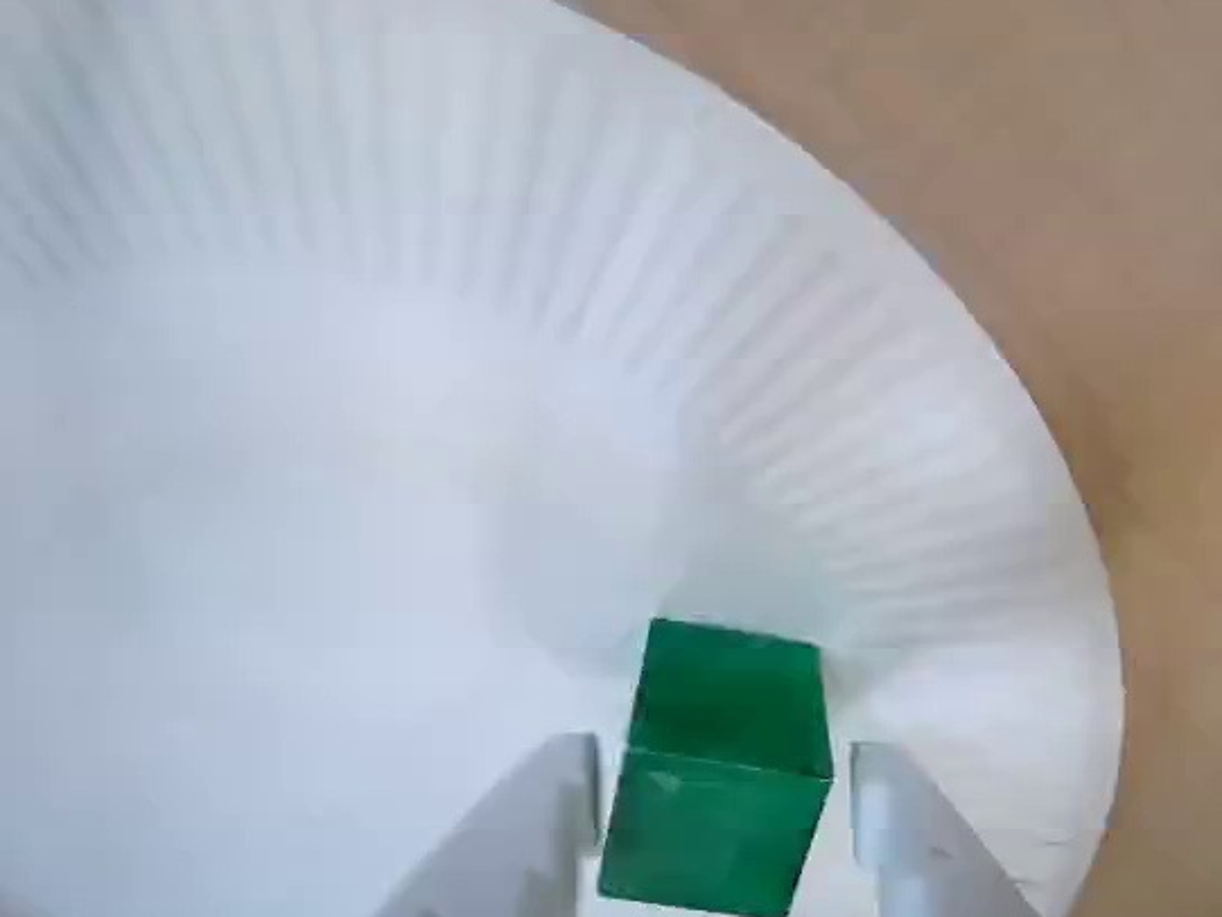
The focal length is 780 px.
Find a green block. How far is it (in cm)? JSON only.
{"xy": [721, 762], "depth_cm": 9.6}
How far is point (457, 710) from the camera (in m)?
0.12
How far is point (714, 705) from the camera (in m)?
0.10
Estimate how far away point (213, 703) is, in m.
0.12
